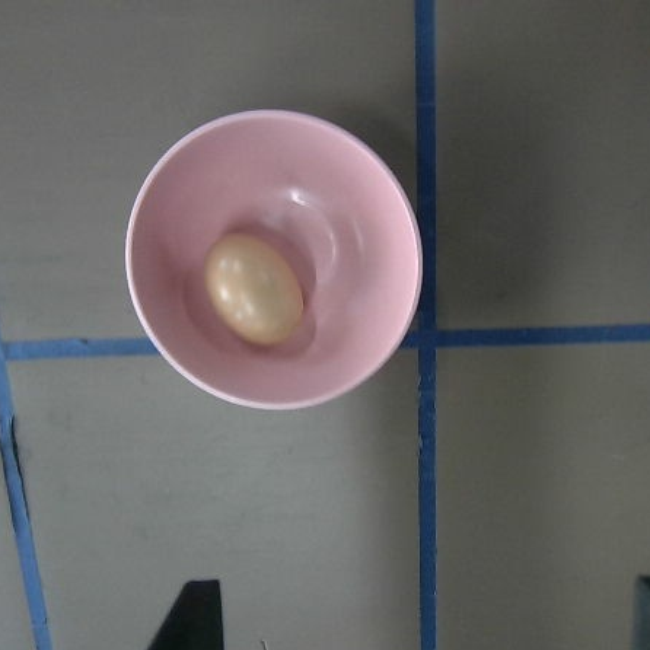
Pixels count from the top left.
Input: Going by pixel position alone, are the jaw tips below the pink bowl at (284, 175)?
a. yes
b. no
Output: a
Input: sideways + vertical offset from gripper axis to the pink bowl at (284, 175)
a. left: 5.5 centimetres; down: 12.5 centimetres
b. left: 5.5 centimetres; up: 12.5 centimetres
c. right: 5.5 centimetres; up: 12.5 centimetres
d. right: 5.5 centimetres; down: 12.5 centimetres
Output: b
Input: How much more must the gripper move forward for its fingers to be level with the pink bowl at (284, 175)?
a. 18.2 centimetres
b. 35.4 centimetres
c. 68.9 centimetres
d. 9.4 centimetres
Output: a
